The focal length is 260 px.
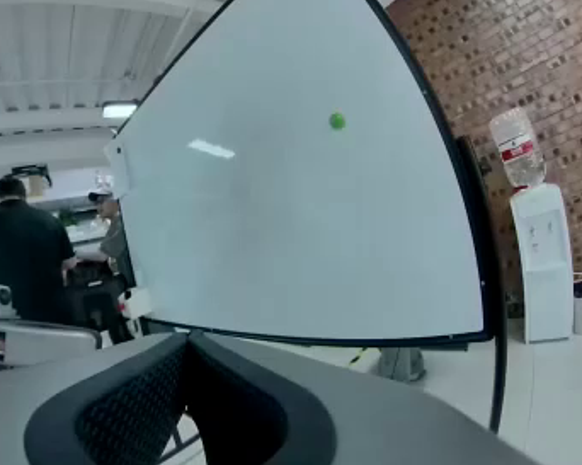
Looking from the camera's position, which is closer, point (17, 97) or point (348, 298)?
point (348, 298)

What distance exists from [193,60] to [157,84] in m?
0.250

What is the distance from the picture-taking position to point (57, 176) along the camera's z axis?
272.3 centimetres

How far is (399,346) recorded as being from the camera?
59.6 centimetres

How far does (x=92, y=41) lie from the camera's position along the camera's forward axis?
1.540 m

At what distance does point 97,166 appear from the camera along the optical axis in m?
2.955

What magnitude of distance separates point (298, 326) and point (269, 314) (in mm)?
96

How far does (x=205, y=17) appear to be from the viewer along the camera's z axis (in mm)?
1831

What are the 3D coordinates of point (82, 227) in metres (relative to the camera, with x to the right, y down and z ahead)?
(-2.327, 0.005, 2.281)

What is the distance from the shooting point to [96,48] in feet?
5.379

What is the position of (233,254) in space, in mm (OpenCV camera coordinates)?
(-175, 72, 805)

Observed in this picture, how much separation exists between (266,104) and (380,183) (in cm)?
35.7

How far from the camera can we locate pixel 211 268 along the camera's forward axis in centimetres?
86.9

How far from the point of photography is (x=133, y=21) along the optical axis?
5.265 feet

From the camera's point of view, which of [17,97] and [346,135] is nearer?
[346,135]

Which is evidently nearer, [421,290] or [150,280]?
[421,290]

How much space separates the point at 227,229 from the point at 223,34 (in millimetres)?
637
